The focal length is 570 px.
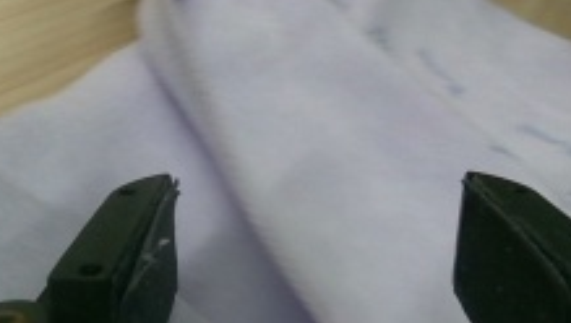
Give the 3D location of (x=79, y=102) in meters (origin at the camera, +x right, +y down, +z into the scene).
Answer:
(-0.073, -0.021, 0.197)

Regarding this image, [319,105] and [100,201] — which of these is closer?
[100,201]

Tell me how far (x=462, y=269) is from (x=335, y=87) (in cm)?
14.2

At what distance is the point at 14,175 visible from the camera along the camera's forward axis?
17.5 cm

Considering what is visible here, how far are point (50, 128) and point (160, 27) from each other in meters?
0.058

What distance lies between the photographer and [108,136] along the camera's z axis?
0.638ft

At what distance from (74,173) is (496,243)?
0.138 m

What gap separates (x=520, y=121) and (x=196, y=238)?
0.545 feet

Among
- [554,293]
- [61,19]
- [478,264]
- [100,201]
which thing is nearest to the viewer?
[554,293]

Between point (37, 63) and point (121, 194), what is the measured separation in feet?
0.446

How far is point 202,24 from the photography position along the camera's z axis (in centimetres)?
23.1

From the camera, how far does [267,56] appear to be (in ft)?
0.758

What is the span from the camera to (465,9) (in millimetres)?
301

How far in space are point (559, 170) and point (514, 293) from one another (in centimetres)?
18.9

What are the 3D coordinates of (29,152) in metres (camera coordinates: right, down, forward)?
(-0.083, -0.003, 0.181)

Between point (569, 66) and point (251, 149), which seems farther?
point (569, 66)

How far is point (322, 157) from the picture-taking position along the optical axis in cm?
21.7

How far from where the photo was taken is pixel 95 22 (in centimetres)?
23.1

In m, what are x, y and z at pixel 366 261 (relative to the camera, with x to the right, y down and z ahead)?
(0.028, 0.035, 0.197)

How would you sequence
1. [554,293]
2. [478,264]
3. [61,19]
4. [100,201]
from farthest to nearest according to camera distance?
[61,19] → [100,201] → [478,264] → [554,293]

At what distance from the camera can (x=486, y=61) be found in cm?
28.8

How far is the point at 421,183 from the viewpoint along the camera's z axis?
22.4 centimetres

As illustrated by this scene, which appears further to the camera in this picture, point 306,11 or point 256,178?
point 306,11
